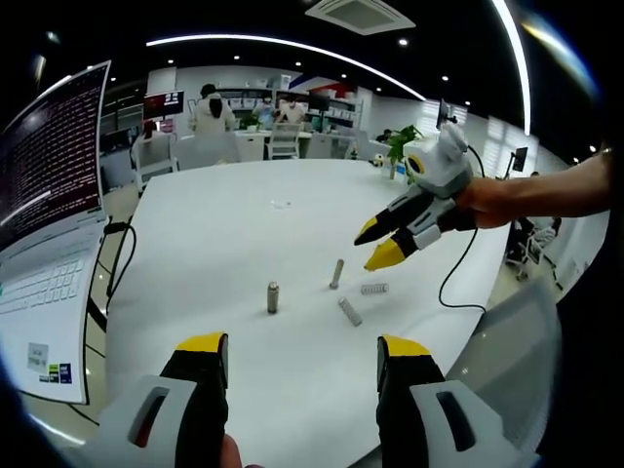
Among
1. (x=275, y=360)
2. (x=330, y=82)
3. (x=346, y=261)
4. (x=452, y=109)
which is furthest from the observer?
(x=330, y=82)

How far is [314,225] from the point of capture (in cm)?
53.4

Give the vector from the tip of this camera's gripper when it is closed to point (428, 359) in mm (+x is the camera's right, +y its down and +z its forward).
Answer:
(53, -5, -43)

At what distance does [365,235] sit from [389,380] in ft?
0.755

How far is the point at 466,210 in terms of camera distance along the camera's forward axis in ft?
0.655

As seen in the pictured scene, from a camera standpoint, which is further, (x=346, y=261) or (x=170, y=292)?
(x=346, y=261)

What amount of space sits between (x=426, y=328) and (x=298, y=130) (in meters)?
3.231

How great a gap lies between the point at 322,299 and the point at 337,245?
170 mm

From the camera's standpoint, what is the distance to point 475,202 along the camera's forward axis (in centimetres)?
18.0

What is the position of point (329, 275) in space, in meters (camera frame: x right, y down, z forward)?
(0.041, 0.060, 0.381)

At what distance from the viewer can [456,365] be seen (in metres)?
0.226

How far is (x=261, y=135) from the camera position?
2.693 meters

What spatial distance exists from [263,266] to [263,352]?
17.4cm

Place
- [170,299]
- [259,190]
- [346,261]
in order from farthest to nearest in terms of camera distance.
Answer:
[259,190] > [346,261] > [170,299]

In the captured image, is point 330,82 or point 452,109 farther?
point 330,82

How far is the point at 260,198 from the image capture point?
25.35 inches

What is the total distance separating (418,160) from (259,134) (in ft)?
10.119

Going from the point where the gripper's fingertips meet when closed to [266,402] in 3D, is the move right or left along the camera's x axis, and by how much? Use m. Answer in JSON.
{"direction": "left", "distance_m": 0.050}

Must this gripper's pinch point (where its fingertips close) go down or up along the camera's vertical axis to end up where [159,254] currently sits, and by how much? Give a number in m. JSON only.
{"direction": "up", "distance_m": 0.033}

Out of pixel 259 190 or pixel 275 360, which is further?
pixel 259 190

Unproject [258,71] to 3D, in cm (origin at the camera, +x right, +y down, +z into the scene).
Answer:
(-132.3, -470.5, 408.8)

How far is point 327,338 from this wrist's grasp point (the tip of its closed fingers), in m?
0.175

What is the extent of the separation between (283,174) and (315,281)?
0.677m

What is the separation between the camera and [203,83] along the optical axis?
3671mm

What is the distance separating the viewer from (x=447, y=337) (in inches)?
10.63

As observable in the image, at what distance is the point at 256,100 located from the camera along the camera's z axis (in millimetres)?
4432

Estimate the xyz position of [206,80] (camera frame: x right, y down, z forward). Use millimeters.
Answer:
(-2649, -4276, 3658)
